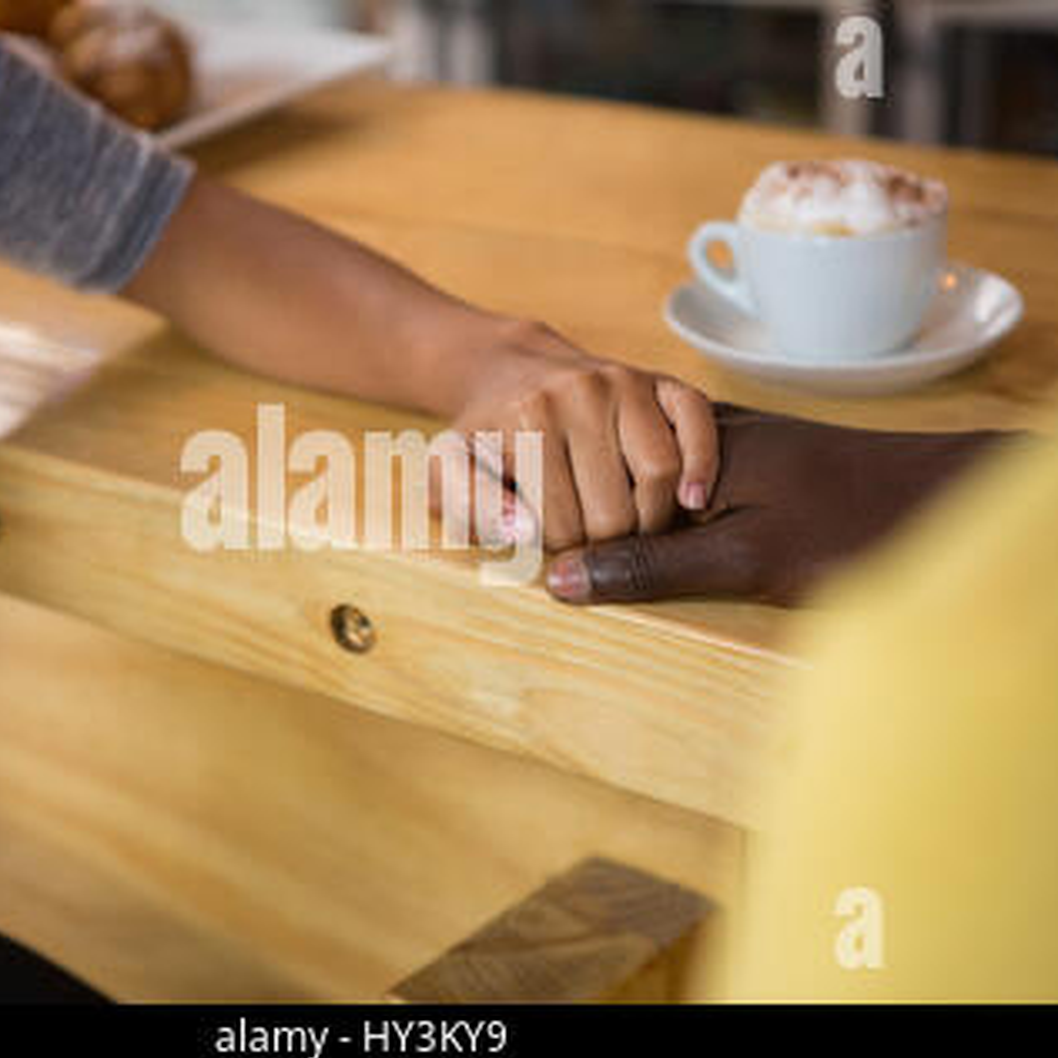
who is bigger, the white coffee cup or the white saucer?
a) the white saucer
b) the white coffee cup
a
